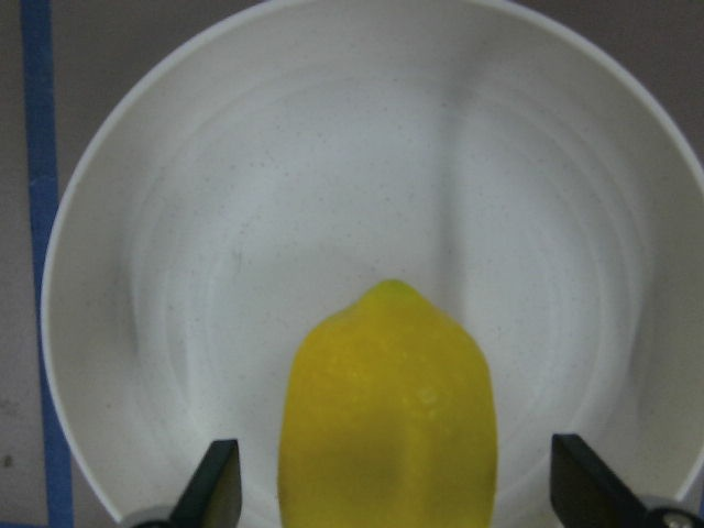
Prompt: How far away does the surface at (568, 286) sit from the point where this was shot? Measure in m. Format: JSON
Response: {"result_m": 0.163}

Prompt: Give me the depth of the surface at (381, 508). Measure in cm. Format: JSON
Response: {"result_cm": 12.1}

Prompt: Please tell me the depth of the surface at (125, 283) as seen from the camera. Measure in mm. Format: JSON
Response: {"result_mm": 164}

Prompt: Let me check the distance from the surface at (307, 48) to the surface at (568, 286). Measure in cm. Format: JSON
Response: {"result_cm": 10.8}

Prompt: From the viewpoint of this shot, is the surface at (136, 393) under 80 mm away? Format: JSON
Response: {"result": false}

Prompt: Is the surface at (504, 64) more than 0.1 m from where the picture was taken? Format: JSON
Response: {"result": true}

